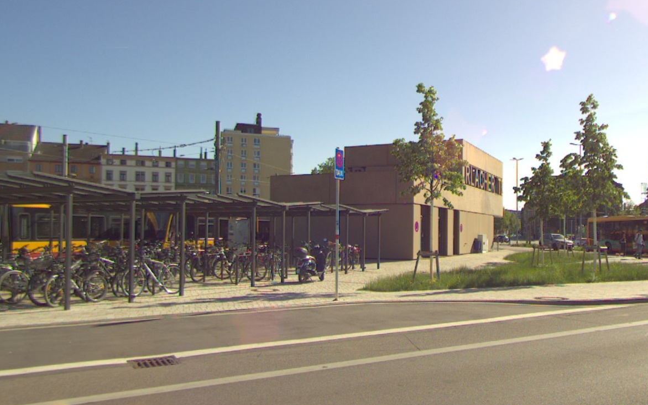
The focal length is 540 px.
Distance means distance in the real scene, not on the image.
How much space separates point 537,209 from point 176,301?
58.9ft

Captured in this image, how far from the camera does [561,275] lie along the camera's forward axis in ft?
53.5

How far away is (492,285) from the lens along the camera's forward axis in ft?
46.4

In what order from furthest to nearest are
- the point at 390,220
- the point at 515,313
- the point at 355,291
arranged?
the point at 390,220 → the point at 355,291 → the point at 515,313

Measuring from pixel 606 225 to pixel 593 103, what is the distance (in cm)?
3168

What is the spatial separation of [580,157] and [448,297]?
390 inches

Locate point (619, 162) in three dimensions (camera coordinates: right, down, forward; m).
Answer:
(10.24, -1.34, 17.92)

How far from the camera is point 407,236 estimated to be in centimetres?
2815

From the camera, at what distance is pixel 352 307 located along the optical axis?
33.6 feet

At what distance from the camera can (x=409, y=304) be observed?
10.5 meters

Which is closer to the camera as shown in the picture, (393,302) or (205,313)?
(205,313)

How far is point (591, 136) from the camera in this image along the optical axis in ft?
59.0

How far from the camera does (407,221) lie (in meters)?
28.2

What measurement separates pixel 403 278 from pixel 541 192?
11.5 metres

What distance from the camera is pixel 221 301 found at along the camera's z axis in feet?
37.9

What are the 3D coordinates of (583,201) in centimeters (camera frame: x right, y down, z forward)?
(888, -4, 1780)

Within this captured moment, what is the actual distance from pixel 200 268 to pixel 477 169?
91.9ft

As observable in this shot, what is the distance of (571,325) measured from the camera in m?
8.05

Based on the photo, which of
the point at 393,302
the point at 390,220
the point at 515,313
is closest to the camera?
the point at 515,313

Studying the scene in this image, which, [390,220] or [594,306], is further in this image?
[390,220]

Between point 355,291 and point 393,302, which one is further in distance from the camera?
point 355,291

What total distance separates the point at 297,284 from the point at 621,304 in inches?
344

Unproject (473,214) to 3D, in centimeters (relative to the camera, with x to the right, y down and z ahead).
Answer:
(1093, 83, 3893)
